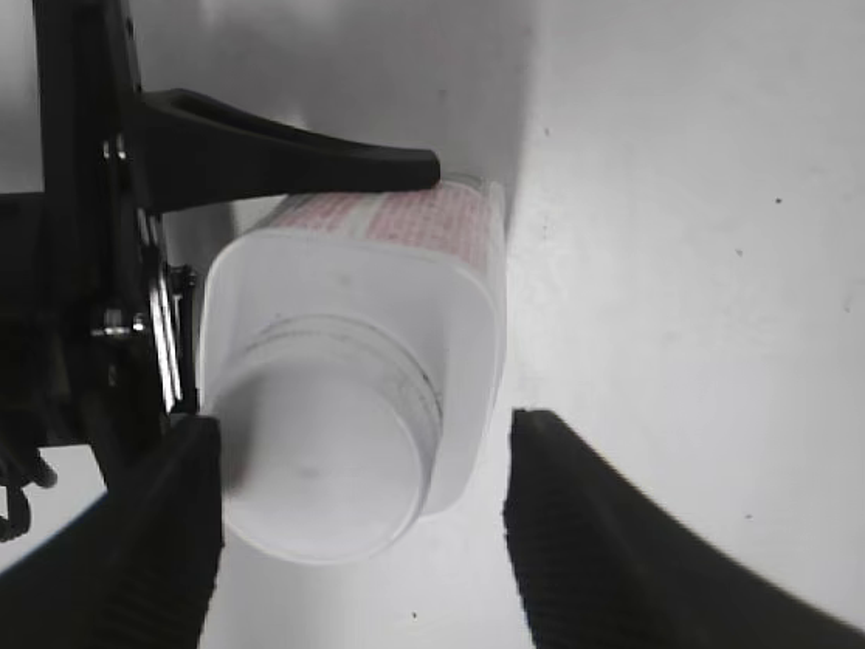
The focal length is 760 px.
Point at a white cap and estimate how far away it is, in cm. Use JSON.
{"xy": [326, 408], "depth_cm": 10.9}
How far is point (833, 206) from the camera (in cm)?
19.1
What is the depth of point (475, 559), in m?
0.268
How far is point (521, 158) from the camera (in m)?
0.203
